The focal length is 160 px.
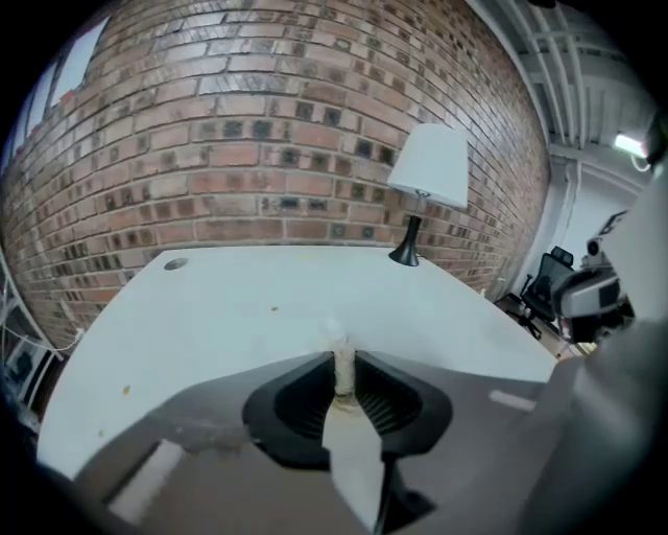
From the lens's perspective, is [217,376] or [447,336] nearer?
[217,376]

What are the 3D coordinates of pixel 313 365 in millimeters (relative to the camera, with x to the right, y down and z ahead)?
(-15, 56, 87)

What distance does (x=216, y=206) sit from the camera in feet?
1.02

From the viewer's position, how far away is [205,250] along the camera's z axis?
32.8cm

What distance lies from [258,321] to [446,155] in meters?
0.48

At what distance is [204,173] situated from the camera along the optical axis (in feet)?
0.87

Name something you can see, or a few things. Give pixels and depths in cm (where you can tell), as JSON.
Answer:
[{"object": "tissue", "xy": [335, 338]}, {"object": "lamp", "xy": [430, 168], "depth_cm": 27.6}]

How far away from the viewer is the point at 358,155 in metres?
0.37

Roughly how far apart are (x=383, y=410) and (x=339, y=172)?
18.07 inches

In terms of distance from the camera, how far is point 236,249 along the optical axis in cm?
35.9

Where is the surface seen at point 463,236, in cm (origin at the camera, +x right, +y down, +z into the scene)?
(65.0, -18.8, 68.3)

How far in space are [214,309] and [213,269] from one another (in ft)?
0.42

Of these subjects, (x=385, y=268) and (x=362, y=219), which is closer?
(x=385, y=268)

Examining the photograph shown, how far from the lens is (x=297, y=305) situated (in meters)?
0.22

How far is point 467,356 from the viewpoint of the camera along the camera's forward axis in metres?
0.17

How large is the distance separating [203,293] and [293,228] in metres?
0.27

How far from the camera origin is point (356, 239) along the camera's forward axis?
49.4 centimetres

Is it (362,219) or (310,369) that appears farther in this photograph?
(362,219)
